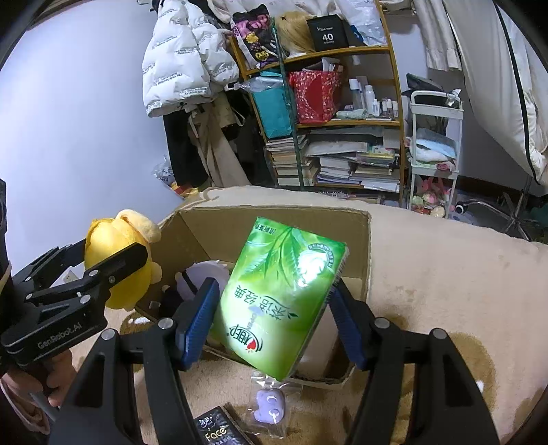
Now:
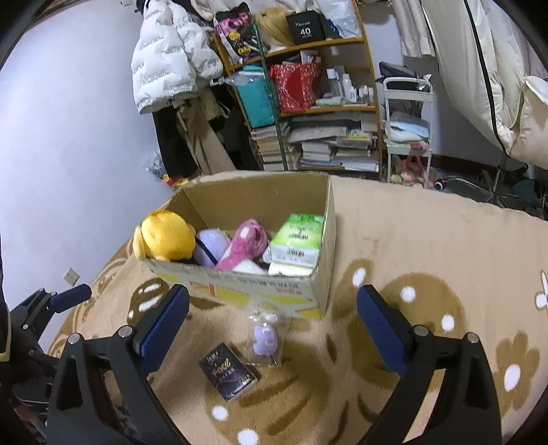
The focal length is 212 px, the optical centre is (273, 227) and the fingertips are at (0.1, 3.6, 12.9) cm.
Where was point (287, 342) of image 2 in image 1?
[296, 411]
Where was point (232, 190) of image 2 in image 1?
[238, 218]
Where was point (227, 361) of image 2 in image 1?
[222, 429]
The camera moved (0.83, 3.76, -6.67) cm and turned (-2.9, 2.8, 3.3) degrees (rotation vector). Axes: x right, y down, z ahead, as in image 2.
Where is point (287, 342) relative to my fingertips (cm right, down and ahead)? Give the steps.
In image 1: (296, 411)
Lens distortion: too large to triangulate
Depth ≈ 22.6 cm
Right of the camera ≈ 1.7 cm
Down from the camera ≈ 13.8 cm
Offset = (right, down, depth) - fingertips = (1.7, 13.8, 22.6) - (0.1, 3.6, 12.9) = (1.6, 10.2, 9.7) cm
Between the fingers? no
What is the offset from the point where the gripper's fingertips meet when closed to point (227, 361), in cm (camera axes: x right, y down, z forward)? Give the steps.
In image 1: (222, 429)
Lens distortion: too large to triangulate
Depth ≈ 20.5 cm
Right of the camera ≈ -5.3 cm
Down from the camera ≈ 15.6 cm
Offset = (right, down, depth) - fingertips = (-5.3, 15.6, 20.5) - (0.1, 3.6, 12.9) = (-5.4, 12.0, 7.6) cm
Between the fingers? no
